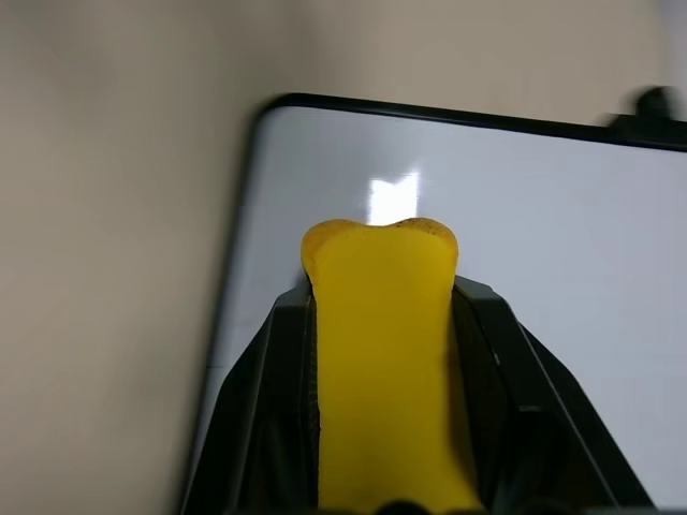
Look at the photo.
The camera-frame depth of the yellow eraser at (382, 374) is 3.1 inches.
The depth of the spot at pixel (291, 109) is 4.9 inches.
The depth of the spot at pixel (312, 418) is 2.6 inches.
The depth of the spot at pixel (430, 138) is 5.0 inches.
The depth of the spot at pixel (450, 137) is 5.0 inches.
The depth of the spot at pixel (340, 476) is 2.8 inches.
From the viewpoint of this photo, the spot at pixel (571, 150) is 5.1 inches away.
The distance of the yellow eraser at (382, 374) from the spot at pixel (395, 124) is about 3.1 inches.
